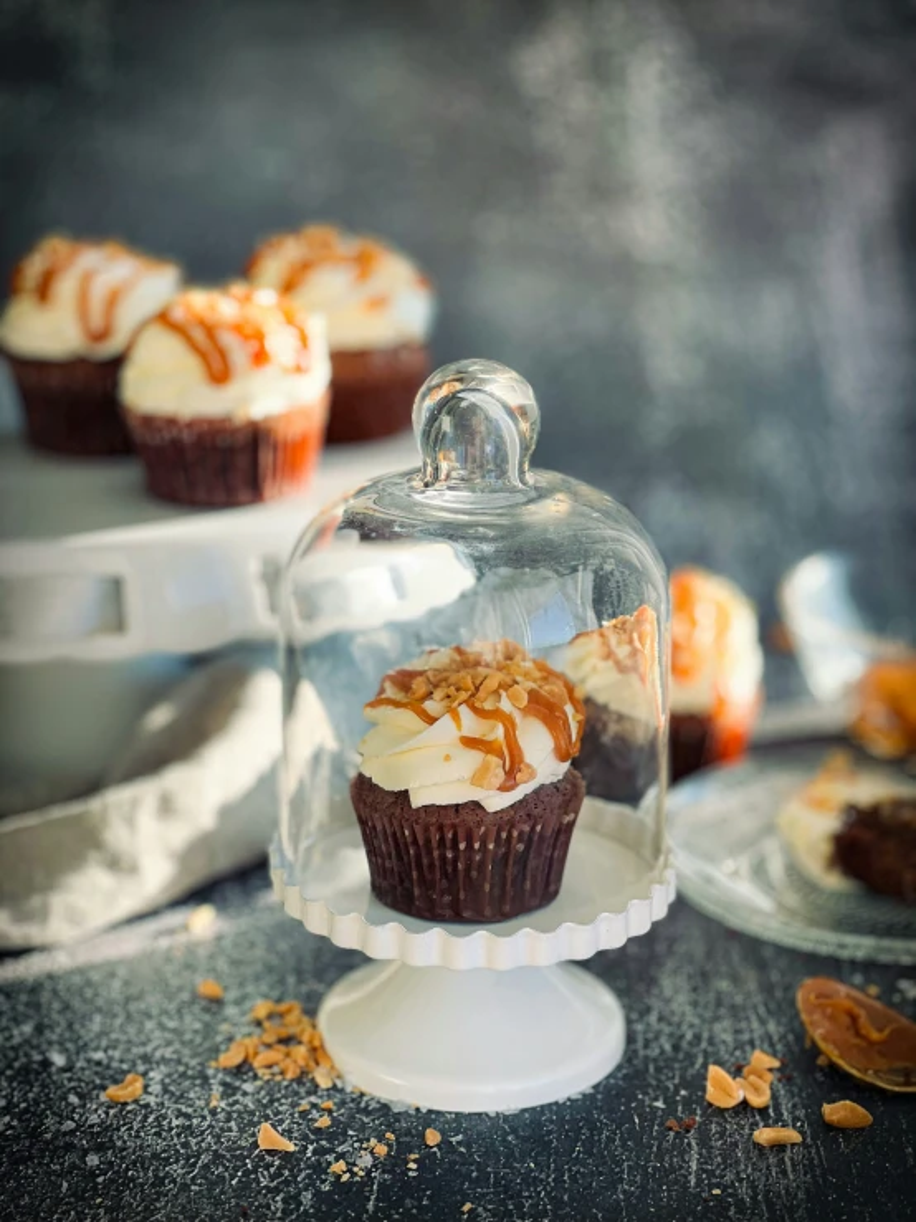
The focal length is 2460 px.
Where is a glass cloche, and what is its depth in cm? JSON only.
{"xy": [475, 683], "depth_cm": 71.7}
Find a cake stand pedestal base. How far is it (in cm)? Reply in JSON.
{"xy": [473, 1035], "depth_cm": 73.2}
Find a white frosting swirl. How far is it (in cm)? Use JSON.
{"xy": [447, 753], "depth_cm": 70.5}
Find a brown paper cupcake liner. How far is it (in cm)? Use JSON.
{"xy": [468, 852], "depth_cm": 71.5}
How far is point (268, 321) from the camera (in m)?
0.869
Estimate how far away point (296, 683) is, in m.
0.803
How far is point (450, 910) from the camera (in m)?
0.723
